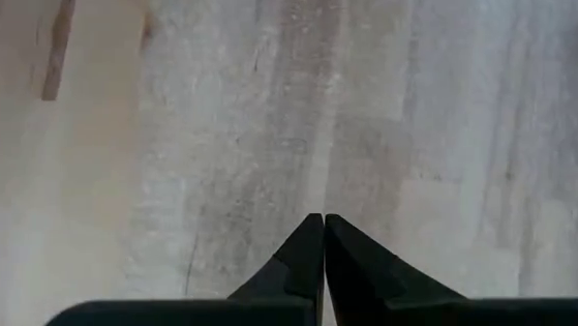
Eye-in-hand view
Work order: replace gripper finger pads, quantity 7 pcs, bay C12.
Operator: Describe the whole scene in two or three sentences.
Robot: The camera looks down at a mostly bare surface with a weathered, greyish wood-plank look. A plain pale tan area runs along the left side, with a brown strip near the top. Dark gripper fingers come in from the bottom edge and meet at a point.
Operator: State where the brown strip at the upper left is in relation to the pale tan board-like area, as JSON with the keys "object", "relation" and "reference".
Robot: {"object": "brown strip", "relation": "next to", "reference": "pale tan board-like area"}
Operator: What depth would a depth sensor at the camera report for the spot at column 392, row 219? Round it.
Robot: 20cm.
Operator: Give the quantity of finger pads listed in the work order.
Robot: The work order lists 7 pcs of finger pads.
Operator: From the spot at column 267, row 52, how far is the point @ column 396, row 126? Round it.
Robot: I'd say 9cm.
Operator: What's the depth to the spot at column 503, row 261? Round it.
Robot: It's roughly 20cm from the lens.
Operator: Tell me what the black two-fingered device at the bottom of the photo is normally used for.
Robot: It is normally used for grasping and holding objects.
